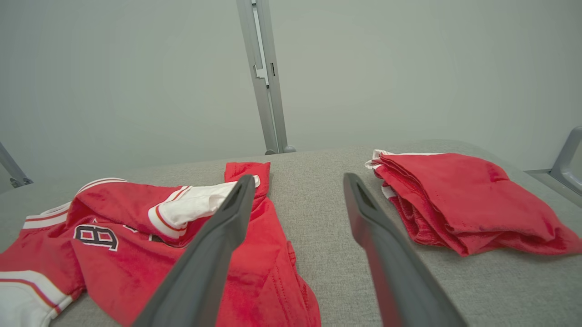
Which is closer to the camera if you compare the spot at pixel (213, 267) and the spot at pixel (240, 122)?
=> The spot at pixel (213, 267) is closer to the camera.
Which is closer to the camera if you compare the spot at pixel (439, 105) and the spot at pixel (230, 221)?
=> The spot at pixel (230, 221) is closer to the camera.
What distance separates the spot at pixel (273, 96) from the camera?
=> Close to 681 mm.
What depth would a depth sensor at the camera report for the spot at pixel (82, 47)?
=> 609 mm, roughly.
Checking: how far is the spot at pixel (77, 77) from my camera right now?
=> Depth: 650 mm.
